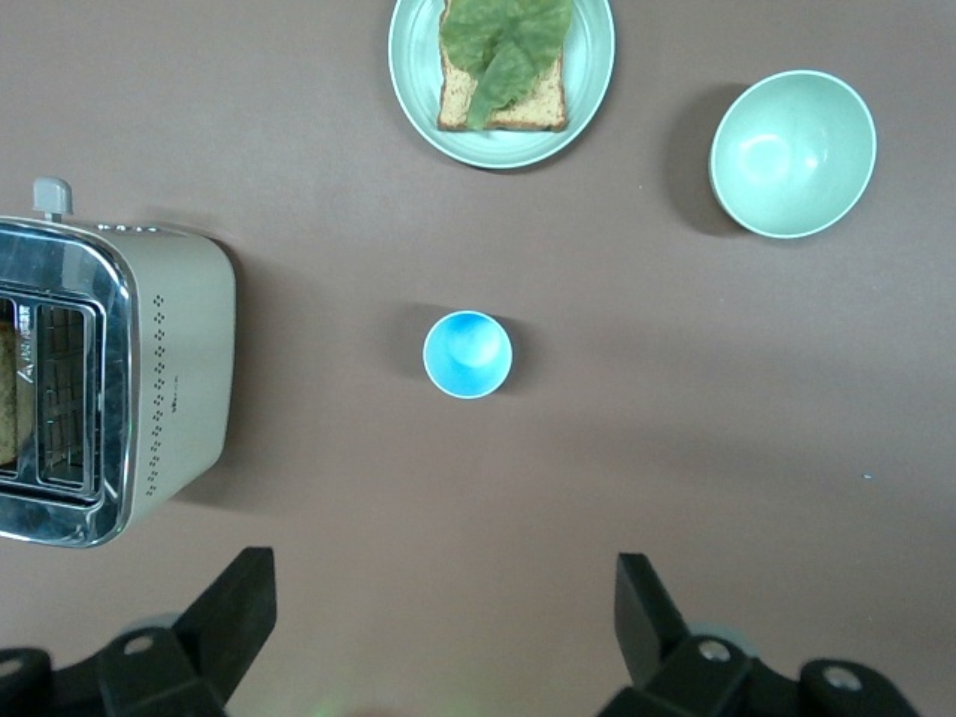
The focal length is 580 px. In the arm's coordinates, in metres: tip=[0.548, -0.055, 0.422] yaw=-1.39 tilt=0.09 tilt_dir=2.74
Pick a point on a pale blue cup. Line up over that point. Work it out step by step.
Pale blue cup: pixel (466, 354)
Spot straight below the gripper: (493, 359)
Offset right in the picture ≈ -0.027 m
Offset up in the picture ≈ 0.004 m
Picture right, in the arm's axes = (cos(yaw), sin(yaw)) = (cos(-1.39), sin(-1.39)) = (0.180, -0.984)
Picture up, in the arm's axes = (-sin(yaw), cos(yaw)) = (0.984, 0.180)
Move = offset right · picture right + offset up · picture up = -0.027 · (0.180, -0.984) + 0.004 · (0.984, 0.180) = (-0.001, 0.027) m
Target = tip + move = (0.548, -0.055) + (-0.001, 0.027) = (0.547, -0.028) m
Distance to move = √((-0.001)² + 0.027²) = 0.027 m
Lined up to begin with (within 0.02 m)? 0.027 ≥ 0.02, so no
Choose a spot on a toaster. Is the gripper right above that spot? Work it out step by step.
Toaster: pixel (117, 312)
Spot straight below the gripper: (493, 359)
Offset right in the picture ≈ -0.262 m
Offset up in the picture ≈ 0.062 m
Picture right, in the arm's axes = (cos(yaw), sin(yaw)) = (cos(-1.39), sin(-1.39)) = (0.180, -0.984)
Picture up, in the arm's axes = (-sin(yaw), cos(yaw)) = (0.984, 0.180)
Move = offset right · picture right + offset up · picture up = -0.262 · (0.180, -0.984) + 0.062 · (0.984, 0.180) = (0.014, 0.269) m
Target = tip + move = (0.548, -0.055) + (0.014, 0.269) = (0.562, 0.214) m
Distance to move = √(0.014² + 0.269²) = 0.269 m
Lined up (within 0.02 m)? 0.269 ≥ 0.02, so no
